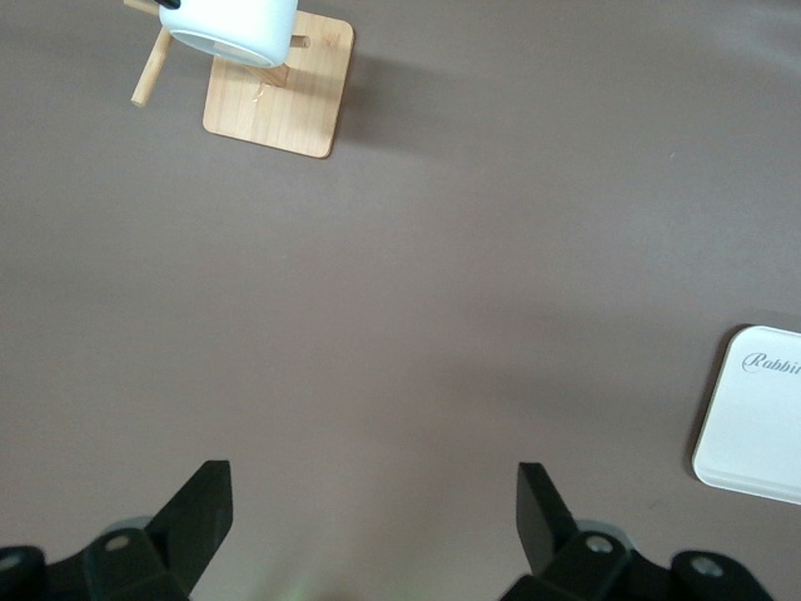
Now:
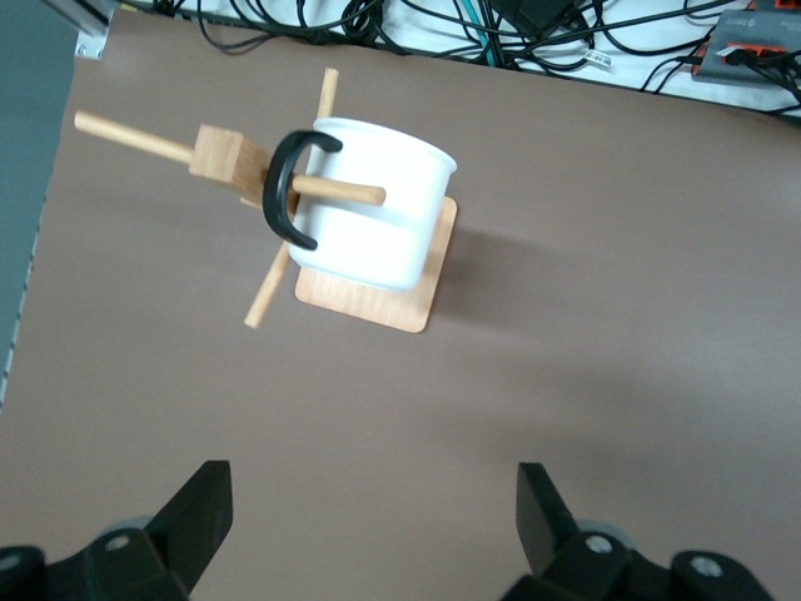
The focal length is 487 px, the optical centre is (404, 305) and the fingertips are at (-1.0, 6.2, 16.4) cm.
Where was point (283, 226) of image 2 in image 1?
out of view
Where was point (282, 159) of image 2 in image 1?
out of view
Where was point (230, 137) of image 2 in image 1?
out of view
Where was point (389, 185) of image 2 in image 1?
out of view
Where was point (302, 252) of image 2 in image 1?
[169, 12]
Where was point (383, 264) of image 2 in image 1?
[246, 20]
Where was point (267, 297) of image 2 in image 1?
[151, 79]
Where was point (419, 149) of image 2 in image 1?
out of view
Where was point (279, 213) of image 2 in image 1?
out of view
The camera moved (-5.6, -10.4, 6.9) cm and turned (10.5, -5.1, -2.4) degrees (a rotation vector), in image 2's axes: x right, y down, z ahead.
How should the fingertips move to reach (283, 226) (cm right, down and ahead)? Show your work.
In image 1: out of view, so can't triangulate
Depth: about 26.3 cm
Right of the camera = (x - centre x) * depth / focal length = (283 - 404) * 26.3 / 487 = -6.5 cm
Down from the camera = (y - centre y) * depth / focal length = (226 - 305) * 26.3 / 487 = -4.3 cm
From the fingertips = (right, down, depth) - fingertips = (-6.5, -4.3, 26.3) - (-1.0, 6.2, 16.4) = (-5.5, -10.5, 9.9) cm
Would closing now pinch that exact spot? no
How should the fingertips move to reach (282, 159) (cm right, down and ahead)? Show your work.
In image 1: out of view, so can't triangulate
Depth: about 25.2 cm
Right of the camera = (x - centre x) * depth / focal length = (282 - 404) * 25.2 / 487 = -6.3 cm
Down from the camera = (y - centre y) * depth / focal length = (159 - 305) * 25.2 / 487 = -7.6 cm
From the fingertips = (right, down, depth) - fingertips = (-6.3, -7.6, 25.2) - (-1.0, 6.2, 16.4) = (-5.3, -13.8, 8.8) cm
Would closing now pinch that exact spot? no
